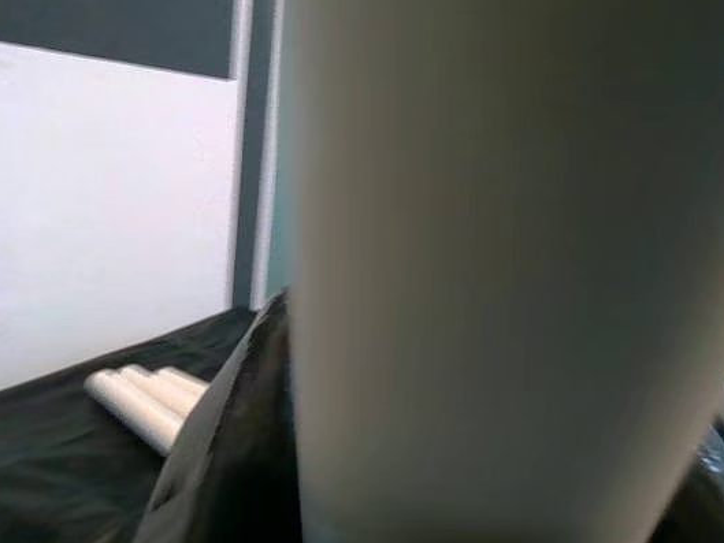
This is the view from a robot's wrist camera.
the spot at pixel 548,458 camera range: 5.5 cm.
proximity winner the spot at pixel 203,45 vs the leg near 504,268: The leg near 504,268.
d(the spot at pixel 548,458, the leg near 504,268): 2.2 cm.
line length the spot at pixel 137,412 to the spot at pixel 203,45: 53.6 cm.
